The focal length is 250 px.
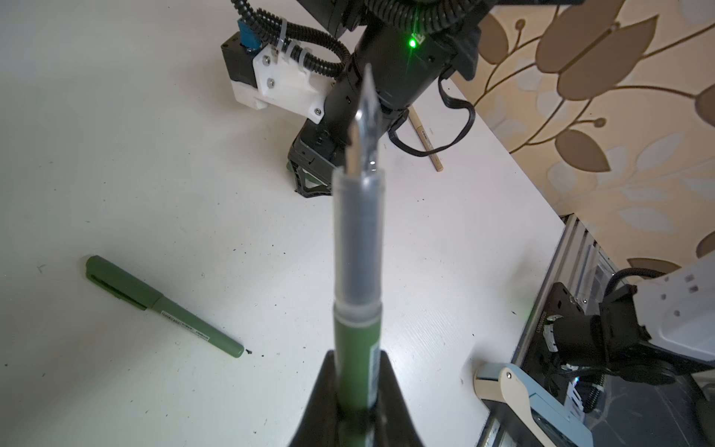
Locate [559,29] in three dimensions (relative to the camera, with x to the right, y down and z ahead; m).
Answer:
(0.368, -0.328, 0.452)

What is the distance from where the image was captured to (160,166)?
0.819 ft

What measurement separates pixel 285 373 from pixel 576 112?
649 mm

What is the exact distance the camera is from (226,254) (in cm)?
24.6

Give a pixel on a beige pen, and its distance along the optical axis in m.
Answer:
[425,139], 0.426 m

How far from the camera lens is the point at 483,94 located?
578 mm

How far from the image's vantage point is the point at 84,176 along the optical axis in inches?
8.74

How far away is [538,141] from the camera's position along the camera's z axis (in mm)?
549

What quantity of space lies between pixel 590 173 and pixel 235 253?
2.202 ft

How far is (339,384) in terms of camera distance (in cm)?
6.7

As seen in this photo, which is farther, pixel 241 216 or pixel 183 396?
pixel 241 216

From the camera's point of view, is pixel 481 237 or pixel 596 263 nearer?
pixel 481 237

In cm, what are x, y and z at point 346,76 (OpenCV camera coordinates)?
(-0.8, -10.2, 18.6)

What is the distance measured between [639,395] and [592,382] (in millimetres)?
124

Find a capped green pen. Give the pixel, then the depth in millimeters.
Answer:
(162, 306), 207 millimeters

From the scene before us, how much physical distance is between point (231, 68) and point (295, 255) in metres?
0.173

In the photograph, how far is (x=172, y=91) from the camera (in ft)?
0.927

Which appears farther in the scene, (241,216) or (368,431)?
(241,216)

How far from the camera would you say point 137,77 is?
0.272 metres
